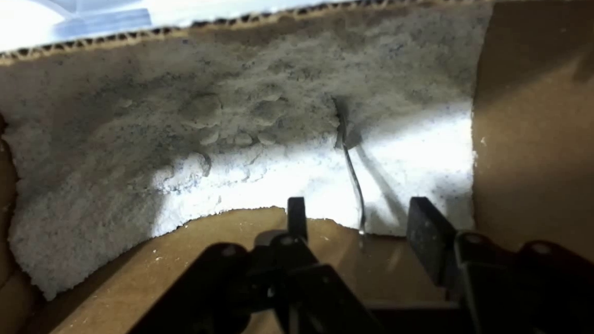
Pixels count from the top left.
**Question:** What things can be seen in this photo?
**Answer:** A rough greyish-white sheet with a thin dark strand on it, a brown surface with a corrugated edge, and black gripper fingers.

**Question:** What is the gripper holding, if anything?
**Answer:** Nothing that can be seen

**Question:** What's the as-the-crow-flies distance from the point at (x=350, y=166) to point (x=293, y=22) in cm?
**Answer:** 10.8

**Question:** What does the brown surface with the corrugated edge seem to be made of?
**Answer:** Corrugated cardboard

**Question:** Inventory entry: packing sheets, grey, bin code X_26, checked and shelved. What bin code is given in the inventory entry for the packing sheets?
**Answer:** The bin code given is X_26.

